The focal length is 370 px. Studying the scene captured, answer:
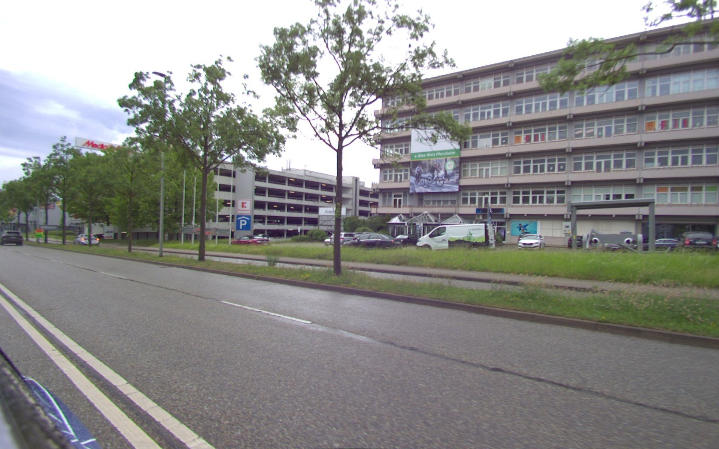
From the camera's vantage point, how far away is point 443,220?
59494 mm

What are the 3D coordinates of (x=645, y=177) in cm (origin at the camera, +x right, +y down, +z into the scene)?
(3455, -530, 4423)

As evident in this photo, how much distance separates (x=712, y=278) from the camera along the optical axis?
38.6 feet

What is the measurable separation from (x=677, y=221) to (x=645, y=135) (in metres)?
10.5

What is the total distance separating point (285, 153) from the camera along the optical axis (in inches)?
793

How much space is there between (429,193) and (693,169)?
3152 centimetres

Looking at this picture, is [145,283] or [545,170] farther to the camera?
[545,170]

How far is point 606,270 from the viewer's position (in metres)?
13.7

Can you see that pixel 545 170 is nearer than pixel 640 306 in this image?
No

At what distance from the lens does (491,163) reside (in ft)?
183

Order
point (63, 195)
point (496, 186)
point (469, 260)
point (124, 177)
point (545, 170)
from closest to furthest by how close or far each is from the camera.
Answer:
point (469, 260), point (124, 177), point (63, 195), point (545, 170), point (496, 186)

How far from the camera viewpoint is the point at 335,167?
1200 cm

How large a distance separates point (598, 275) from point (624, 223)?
135ft

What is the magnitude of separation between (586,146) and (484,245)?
35.4 metres

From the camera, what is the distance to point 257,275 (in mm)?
13473

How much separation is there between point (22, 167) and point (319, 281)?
3806 centimetres

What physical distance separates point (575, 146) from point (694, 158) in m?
12.0

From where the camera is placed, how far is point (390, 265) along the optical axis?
19196mm

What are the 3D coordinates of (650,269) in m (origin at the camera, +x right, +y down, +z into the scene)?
(10.15, 1.53, 12.81)

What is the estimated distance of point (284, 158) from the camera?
69.7ft

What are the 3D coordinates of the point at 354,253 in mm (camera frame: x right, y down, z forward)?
(31, 1866, 24049)

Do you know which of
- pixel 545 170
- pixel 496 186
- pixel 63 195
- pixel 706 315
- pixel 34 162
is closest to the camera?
pixel 706 315

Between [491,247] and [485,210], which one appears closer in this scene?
[491,247]
